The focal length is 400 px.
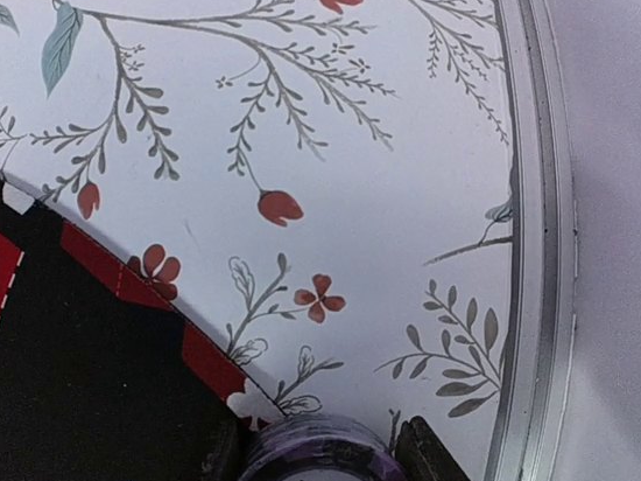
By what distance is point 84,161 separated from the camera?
102mm

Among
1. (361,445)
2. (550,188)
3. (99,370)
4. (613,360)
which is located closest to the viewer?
(361,445)

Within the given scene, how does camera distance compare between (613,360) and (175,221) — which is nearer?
(175,221)

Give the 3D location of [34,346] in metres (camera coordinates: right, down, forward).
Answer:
(-0.084, 0.032, 0.094)

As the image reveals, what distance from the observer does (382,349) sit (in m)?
0.102

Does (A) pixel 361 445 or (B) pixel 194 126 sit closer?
(A) pixel 361 445

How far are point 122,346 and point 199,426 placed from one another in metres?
0.030

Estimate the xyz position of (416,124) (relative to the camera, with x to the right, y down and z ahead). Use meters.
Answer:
(0.028, -0.033, 0.109)

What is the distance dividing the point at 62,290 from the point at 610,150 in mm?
206

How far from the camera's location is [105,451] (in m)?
0.092

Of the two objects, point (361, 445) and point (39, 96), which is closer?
point (361, 445)

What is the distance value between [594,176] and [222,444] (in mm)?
174

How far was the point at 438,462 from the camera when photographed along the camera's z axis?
68 mm

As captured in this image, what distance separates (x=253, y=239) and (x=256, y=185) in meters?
0.015

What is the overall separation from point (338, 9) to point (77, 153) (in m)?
0.093

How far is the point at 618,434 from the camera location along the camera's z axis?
0.109 metres

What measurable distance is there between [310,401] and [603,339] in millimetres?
123

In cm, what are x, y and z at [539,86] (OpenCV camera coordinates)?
(10.7, -7.4, 16.4)

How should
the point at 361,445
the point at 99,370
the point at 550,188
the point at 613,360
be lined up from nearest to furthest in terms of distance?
the point at 361,445 < the point at 99,370 < the point at 613,360 < the point at 550,188

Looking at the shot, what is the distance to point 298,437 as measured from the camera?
0.253 ft

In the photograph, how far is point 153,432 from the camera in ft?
0.307

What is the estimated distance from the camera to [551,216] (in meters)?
0.160

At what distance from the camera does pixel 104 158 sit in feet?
0.337
